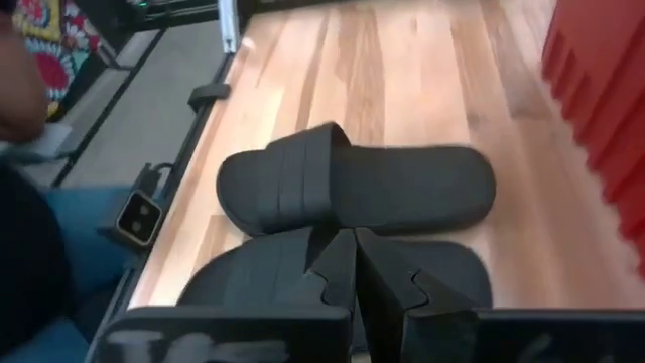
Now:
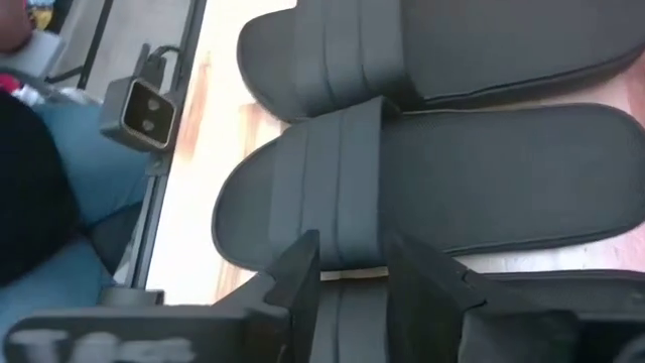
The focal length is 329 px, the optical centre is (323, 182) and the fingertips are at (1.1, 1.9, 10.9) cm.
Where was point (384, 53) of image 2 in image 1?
[317, 195]
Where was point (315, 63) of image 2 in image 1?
[273, 194]
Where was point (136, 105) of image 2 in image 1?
[131, 210]
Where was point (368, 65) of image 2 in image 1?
[306, 201]
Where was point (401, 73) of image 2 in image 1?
[328, 208]
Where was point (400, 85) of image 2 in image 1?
[328, 217]
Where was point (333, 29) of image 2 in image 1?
[286, 173]
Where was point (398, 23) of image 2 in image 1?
[327, 176]
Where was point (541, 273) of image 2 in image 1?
out of view
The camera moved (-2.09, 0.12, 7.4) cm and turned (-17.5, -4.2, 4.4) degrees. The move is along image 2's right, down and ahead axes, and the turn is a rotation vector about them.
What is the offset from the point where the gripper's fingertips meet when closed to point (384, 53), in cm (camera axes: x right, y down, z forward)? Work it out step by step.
Same point in image 1: (317, 195)
Lens distortion: small
Without the rotation = (317, 195) rotated by (17.5, 4.2, -4.4) degrees = (339, 92)
Shift in x = 339 − 384 = -45 px
Pixels from centre = 339 − 323 = 16 px
Depth = (focal length × move right − pixels from centre × move ahead) / shift = (329 × (-2.09) − 16 × 7.4) / (-45) = (-687.61 − 118.4) / (-45) = -806.01 / (-45) = 17.9 cm
Right of the camera = (x − centre x) × depth / focal length = (384 − 323) × 17.9 / 329 = 3.3 cm
Down from the camera = (y − centre y) × depth / focal length = (53 − 182) × 17.9 / 329 = -7.0 cm
Offset = (right, down, depth) − fingertips = (3.3, -7.0, 17.9) − (1.1, 1.9, 10.9) = (2.2, -8.9, 7.0) cm
Between the fingers? no
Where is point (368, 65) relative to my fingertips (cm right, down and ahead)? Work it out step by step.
Same point in image 1: (306, 201)
Lens distortion: small
Without the rotation = (306, 201) rotated by (17.5, 4.2, -4.4) degrees = (328, 99)
Shift in x = 328 − 368 = -40 px
Pixels from centre = 328 − 323 = 5 px
Depth = (focal length × move right − pixels from centre × move ahead) / shift = (329 × (-2.09) − 5 × 7.4) / (-40) = (-687.61 − 37) / (-40) = -724.61 / (-40) = 18.1 cm
Right of the camera = (x − centre x) × depth / focal length = (368 − 323) × 18.1 / 329 = 2.5 cm
Down from the camera = (y − centre y) × depth / focal length = (65 − 182) × 18.1 / 329 = -6.4 cm
Offset = (right, down, depth) − fingertips = (2.5, -6.4, 18.1) − (1.1, 1.9, 10.9) = (1.4, -8.3, 7.2) cm
Between the fingers? no
